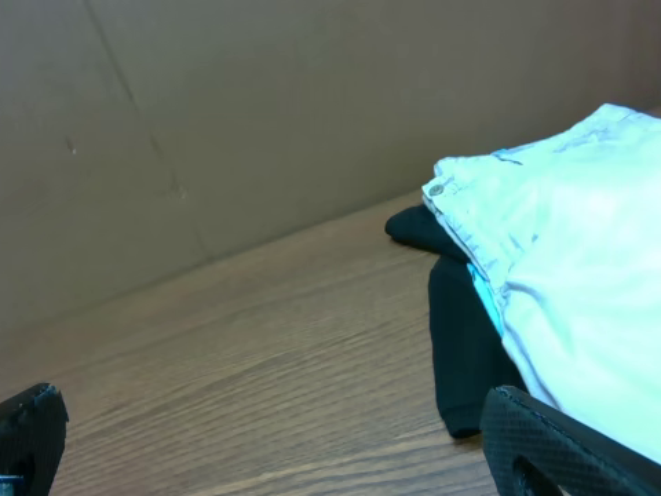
Along the gripper's pointing direction, the shorts located at 606,262 lies ahead of the fingertips by 205 millimeters.
The off-center distance of the shorts located at 606,262 from the gripper centerline is 230 millimeters to the right.
